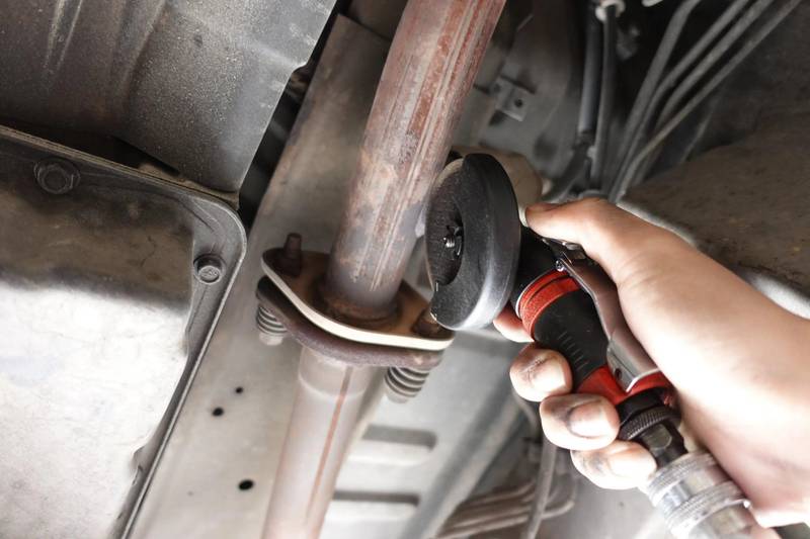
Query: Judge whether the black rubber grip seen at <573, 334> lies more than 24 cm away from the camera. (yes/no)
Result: Yes
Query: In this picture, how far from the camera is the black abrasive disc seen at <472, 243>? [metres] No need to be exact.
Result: 0.42
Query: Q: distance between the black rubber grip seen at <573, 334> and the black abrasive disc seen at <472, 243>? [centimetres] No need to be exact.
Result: 6
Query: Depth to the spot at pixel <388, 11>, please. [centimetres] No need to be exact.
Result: 52
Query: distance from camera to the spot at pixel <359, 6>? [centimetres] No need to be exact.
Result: 52
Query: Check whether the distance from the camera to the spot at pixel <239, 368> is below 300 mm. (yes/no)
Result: No
